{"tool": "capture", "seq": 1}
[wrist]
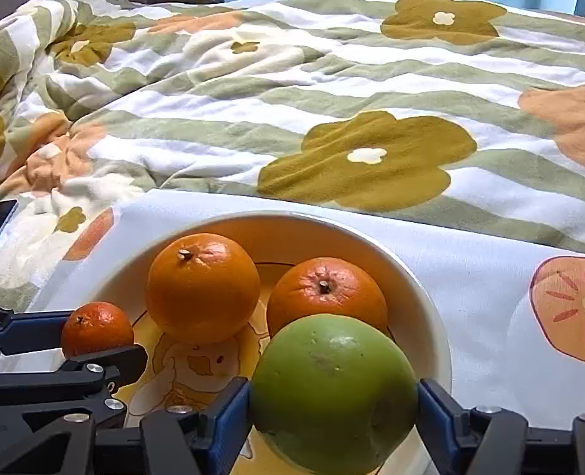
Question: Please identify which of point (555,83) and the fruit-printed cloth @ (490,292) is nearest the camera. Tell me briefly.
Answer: Should be the fruit-printed cloth @ (490,292).

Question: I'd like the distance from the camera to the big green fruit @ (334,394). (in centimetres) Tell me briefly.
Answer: Looks like 11 cm.

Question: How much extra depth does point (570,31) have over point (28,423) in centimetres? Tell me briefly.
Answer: Around 74 cm deeper.

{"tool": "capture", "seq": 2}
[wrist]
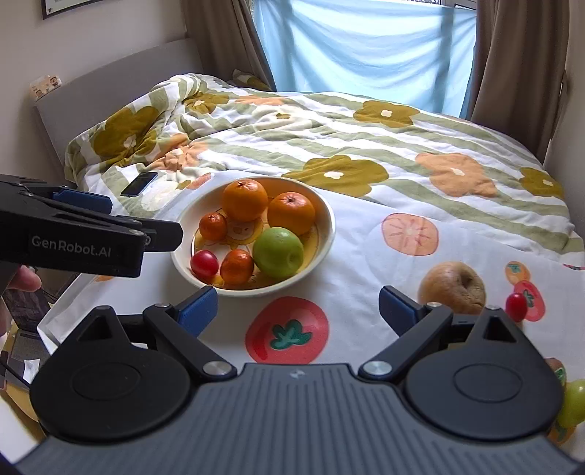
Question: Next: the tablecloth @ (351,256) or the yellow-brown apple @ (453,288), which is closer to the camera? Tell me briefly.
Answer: The yellow-brown apple, by the look of it.

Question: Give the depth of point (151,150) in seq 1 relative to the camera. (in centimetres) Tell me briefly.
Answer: Approximately 77 cm.

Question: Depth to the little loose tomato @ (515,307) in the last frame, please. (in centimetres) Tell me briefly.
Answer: 22 cm.

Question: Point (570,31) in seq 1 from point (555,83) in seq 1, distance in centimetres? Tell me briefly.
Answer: About 25 cm, straight-line.

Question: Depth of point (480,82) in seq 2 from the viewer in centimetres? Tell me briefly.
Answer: I'd estimate 102 cm.

